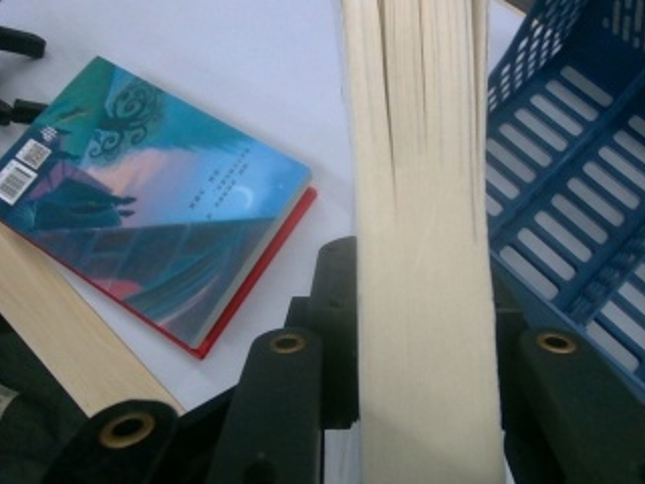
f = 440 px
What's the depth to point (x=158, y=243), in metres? Around 0.358m.
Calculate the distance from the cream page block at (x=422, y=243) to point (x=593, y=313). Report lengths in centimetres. That's roughly 25.2cm.
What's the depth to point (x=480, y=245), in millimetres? Around 73mm.
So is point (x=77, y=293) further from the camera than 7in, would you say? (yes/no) yes
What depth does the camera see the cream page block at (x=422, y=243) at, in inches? The depth is 2.9in.
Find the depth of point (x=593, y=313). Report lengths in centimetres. 26.6cm from the camera.
